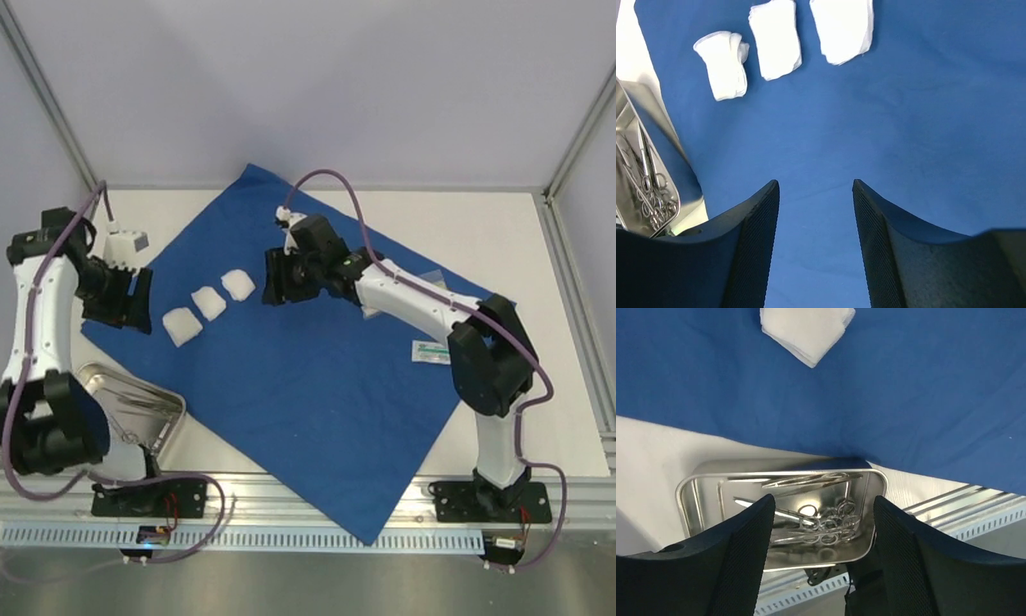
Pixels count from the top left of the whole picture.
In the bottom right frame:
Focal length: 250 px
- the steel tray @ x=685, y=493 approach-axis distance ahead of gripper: 2.7 inches.
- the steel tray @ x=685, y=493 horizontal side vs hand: Left.
